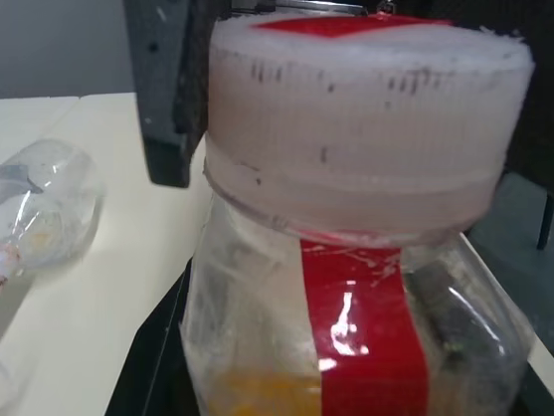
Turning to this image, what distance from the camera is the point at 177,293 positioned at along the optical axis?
0.073 meters

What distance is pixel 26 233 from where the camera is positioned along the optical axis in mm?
253

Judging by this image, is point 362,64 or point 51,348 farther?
point 51,348

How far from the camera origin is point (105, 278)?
0.911ft

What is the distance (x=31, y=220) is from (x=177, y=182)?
0.247 meters

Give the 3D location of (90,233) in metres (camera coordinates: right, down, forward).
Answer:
(-0.152, 0.021, 0.321)

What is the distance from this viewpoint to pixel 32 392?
20.7cm

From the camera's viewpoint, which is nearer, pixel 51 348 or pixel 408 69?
pixel 408 69

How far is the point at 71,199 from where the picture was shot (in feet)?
0.931

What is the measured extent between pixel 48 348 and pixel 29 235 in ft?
0.244

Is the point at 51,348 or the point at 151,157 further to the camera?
the point at 51,348

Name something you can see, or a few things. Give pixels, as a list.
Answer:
- little bright orange drink (252, 412)
- clear wine glass (33, 213)

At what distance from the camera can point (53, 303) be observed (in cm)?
26.0

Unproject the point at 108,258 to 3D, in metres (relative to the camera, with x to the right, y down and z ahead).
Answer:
(-0.125, 0.037, 0.294)

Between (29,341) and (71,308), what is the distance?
0.030 m

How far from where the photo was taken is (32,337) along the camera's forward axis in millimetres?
237

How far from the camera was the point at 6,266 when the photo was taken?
23.3cm
